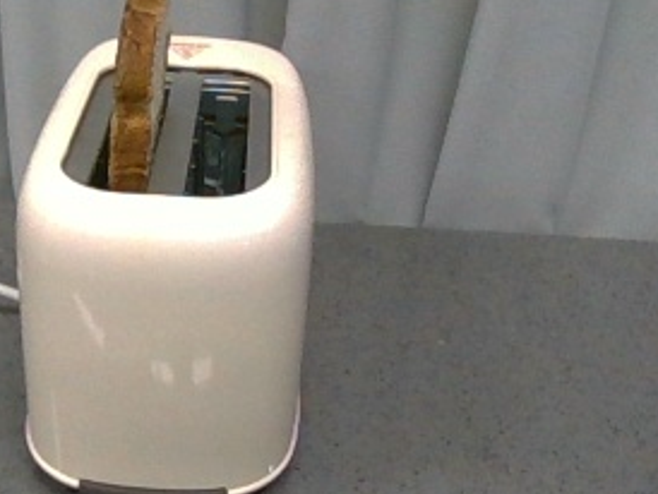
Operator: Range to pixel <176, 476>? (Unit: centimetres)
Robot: About 44 centimetres.
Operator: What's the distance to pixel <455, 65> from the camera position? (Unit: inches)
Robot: Maybe 27 inches.
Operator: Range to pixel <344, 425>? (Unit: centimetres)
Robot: Close to 52 centimetres.
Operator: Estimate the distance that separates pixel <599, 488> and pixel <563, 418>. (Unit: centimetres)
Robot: It comes to 5 centimetres.
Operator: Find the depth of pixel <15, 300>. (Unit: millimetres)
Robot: I'd say 589 millimetres.
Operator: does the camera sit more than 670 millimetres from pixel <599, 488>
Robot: nope
